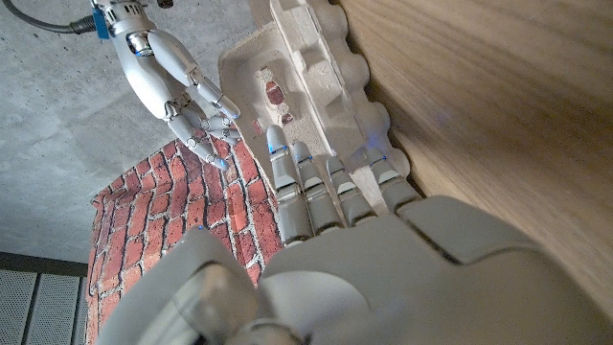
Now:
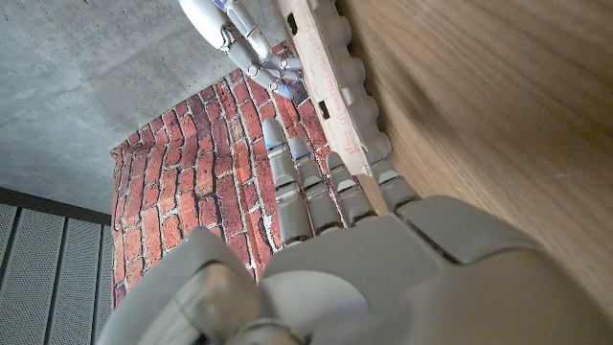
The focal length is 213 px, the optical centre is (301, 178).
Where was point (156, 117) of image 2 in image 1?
[142, 160]
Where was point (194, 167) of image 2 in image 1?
[184, 215]
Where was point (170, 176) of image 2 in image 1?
[156, 228]
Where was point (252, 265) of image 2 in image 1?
hidden
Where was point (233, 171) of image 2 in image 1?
[227, 218]
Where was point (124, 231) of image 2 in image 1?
[101, 297]
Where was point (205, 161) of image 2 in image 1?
[195, 208]
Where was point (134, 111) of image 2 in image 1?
[118, 154]
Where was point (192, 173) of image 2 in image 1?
[180, 223]
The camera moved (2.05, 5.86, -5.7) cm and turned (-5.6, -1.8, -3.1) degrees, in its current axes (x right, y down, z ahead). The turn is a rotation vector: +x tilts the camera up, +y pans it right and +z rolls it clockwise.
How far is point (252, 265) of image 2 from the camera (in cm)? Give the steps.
Match in image 1: hidden, so can't triangulate
Depth by eye ≈ 60.0 cm
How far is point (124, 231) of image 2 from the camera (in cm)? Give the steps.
Match in image 1: (101, 297)
Lens distortion: small, but non-square pixels can throw off triangulation
Depth by eye ≈ 71.9 cm
